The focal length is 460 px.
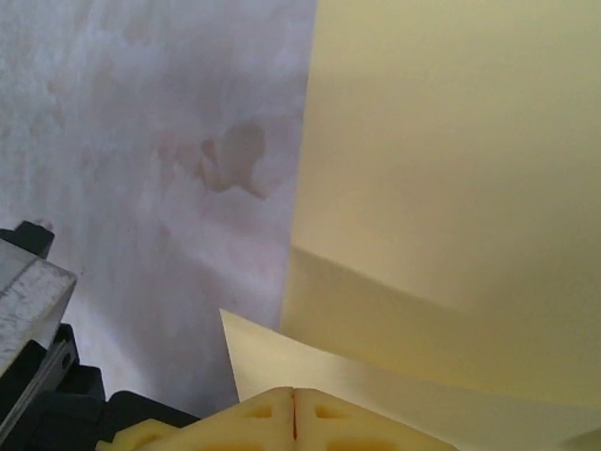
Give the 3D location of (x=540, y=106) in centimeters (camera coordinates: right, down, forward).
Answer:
(5.1, -2.5, 9.9)

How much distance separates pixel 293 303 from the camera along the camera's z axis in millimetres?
148

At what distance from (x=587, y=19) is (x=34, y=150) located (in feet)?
1.212

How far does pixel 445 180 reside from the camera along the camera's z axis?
113 mm

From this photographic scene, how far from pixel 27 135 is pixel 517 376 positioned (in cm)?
39.5

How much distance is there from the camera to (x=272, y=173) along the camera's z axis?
0.158m

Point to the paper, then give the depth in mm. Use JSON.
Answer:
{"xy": [477, 129], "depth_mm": 108}

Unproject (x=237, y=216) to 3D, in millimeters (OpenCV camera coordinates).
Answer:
(-23, -3, 170)

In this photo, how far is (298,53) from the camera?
151mm

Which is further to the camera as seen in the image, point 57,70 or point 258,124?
point 57,70

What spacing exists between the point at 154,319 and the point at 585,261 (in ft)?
0.580

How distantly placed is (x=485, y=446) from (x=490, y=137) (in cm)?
7.0

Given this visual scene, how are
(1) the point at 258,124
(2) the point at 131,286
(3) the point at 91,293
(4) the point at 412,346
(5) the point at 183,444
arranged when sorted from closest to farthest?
(5) the point at 183,444, (4) the point at 412,346, (1) the point at 258,124, (2) the point at 131,286, (3) the point at 91,293

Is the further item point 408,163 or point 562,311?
point 408,163

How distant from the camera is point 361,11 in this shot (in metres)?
0.134

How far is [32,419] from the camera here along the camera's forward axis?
12.7 centimetres

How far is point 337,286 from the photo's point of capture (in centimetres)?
13.6

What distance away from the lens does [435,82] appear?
11.6 cm
